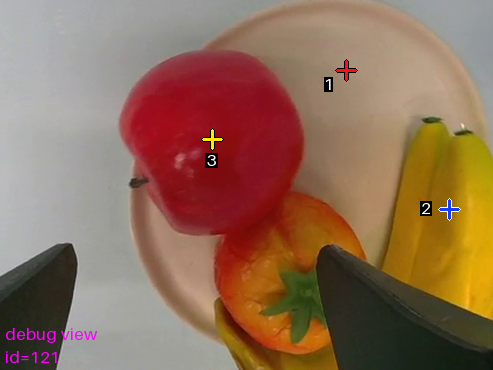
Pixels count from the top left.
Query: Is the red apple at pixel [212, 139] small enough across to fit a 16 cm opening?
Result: Yes.
